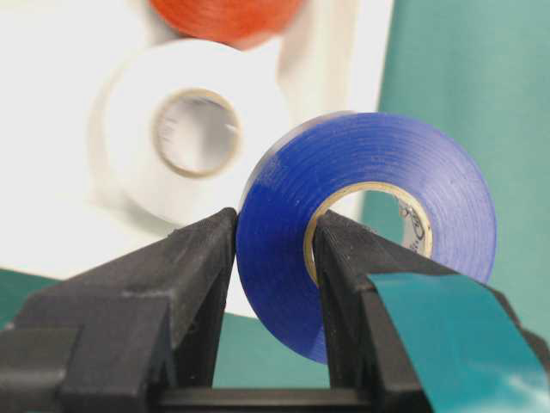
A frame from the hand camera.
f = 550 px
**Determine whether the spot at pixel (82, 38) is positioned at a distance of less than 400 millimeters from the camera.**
yes

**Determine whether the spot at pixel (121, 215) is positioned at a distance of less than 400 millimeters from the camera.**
yes

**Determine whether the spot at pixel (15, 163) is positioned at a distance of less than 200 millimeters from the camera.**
no

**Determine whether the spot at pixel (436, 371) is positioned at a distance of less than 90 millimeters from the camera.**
yes

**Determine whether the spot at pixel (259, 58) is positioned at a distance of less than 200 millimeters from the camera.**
no

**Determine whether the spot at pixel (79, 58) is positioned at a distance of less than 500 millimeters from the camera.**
yes

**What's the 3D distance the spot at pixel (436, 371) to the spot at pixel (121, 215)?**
197 millimeters

